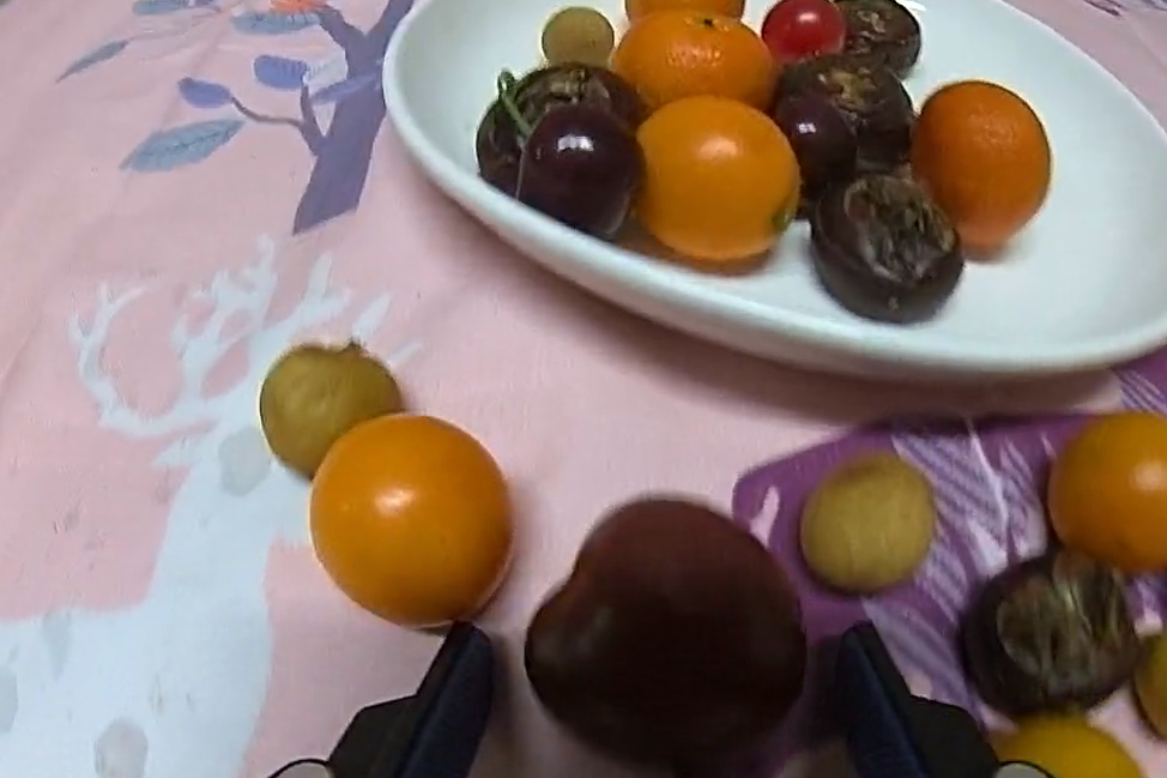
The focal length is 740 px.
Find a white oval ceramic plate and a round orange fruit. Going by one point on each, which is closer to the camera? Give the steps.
White oval ceramic plate: pixel (1113, 260), depth ≈ 18.6 cm
Round orange fruit: pixel (407, 498), depth ≈ 10.7 cm
Compare the depths: 10.7 < 18.6
Answer: round orange fruit
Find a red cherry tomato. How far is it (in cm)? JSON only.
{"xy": [800, 28], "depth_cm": 21.3}
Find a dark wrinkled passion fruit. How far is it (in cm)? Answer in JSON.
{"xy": [1046, 639], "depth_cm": 11.7}
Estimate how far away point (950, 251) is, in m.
0.16
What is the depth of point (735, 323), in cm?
12.6
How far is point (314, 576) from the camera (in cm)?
12.8
